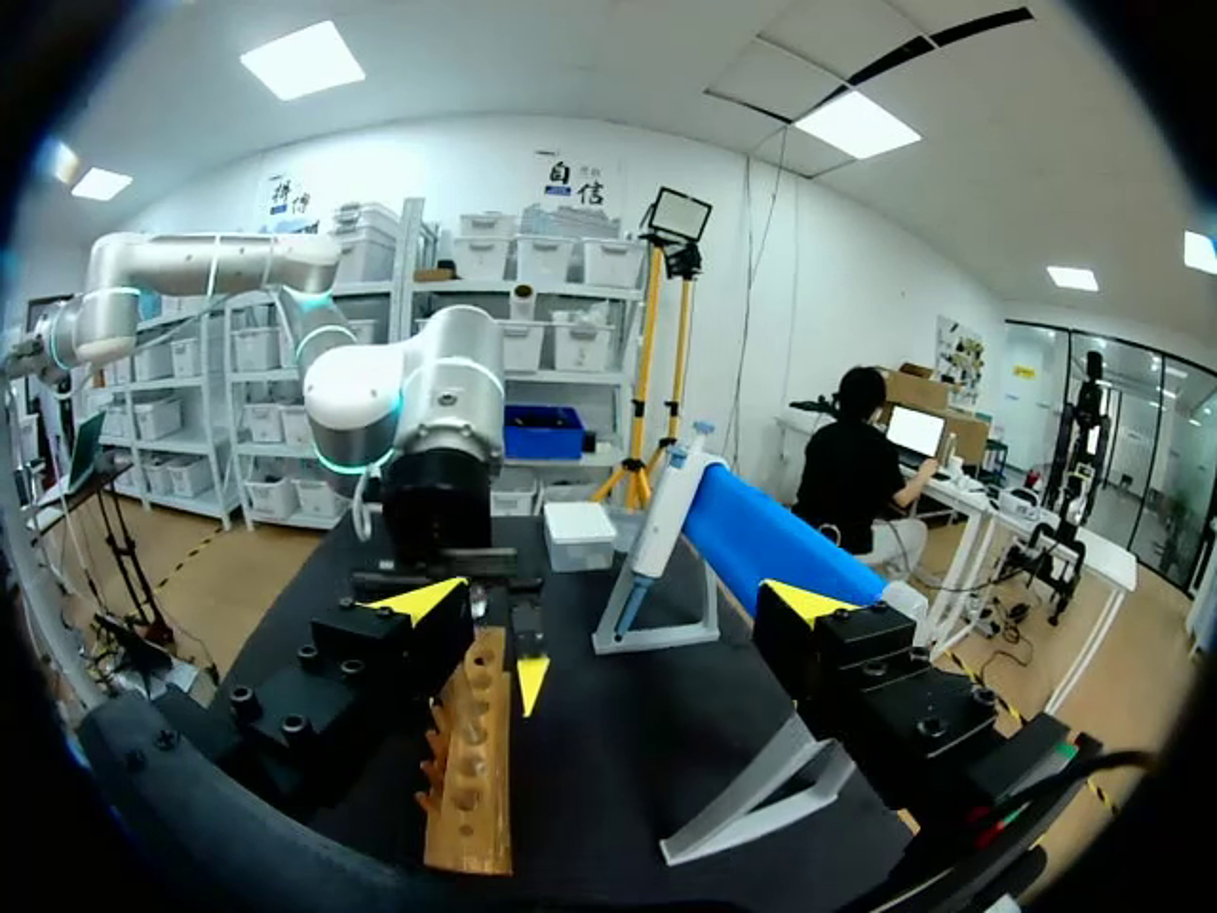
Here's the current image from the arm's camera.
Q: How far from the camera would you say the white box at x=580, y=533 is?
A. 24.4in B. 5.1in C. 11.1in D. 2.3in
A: A
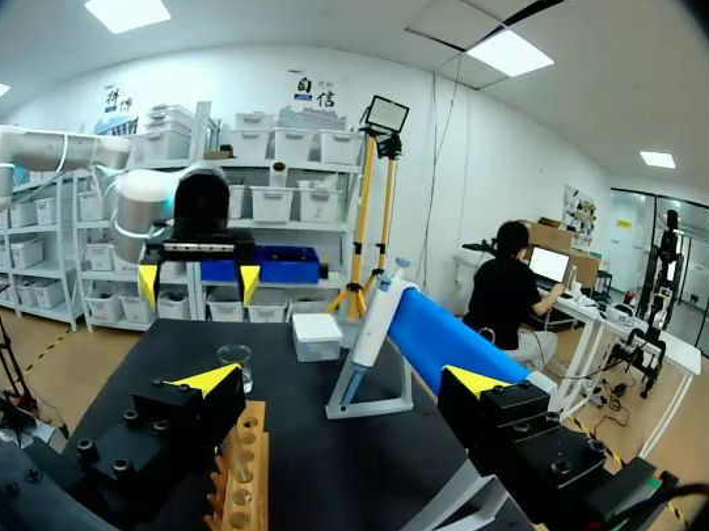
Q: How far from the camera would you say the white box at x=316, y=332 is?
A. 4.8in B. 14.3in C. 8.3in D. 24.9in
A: D
